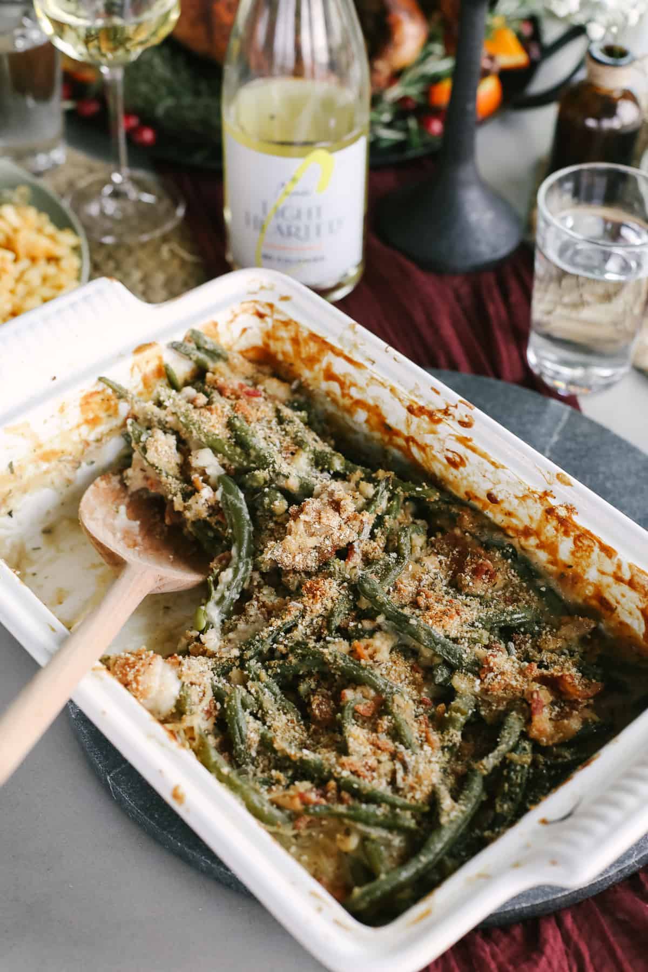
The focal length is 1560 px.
With the gripper opened to 1.7 inches, will the white wine bottle label at [297, 210] fit between the fingers?
no
Please, the length of the black candlestick base at [450, 223]?
approximately 3.5 inches
What's the wine glass stem at [116, 123]'s width?
approximately 0.3 inches
The white wine bottle label at [297, 210] is how far from the camera?
approximately 34.6 inches
How far does the camera sit from the black candlestick base at [450, 223]?
approximately 38.2 inches
